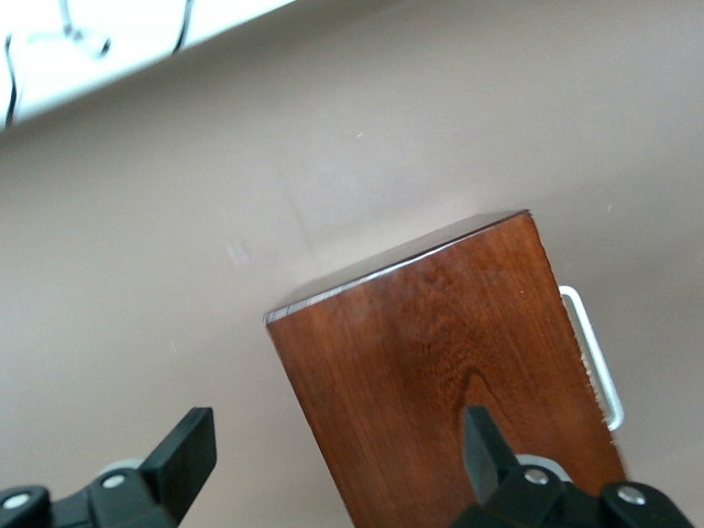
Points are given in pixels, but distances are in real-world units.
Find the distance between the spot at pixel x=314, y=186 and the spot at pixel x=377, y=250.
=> 12 cm
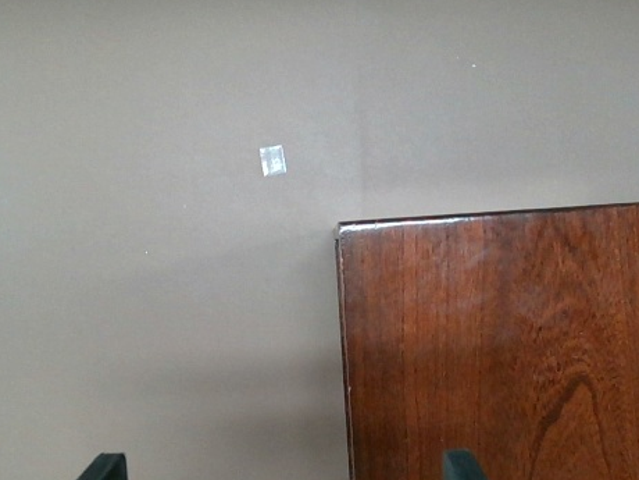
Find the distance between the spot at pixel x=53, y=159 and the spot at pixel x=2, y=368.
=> 24 cm
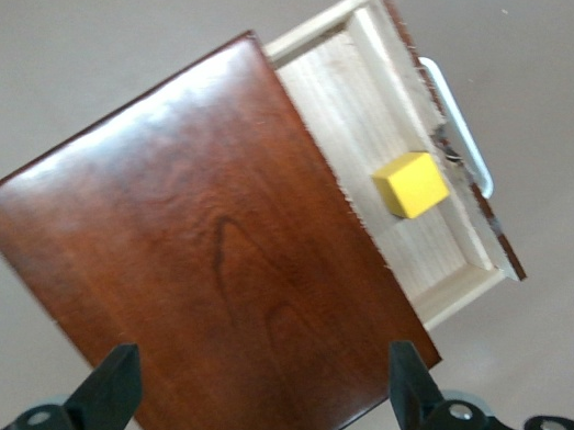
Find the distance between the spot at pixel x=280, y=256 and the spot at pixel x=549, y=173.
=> 48 cm
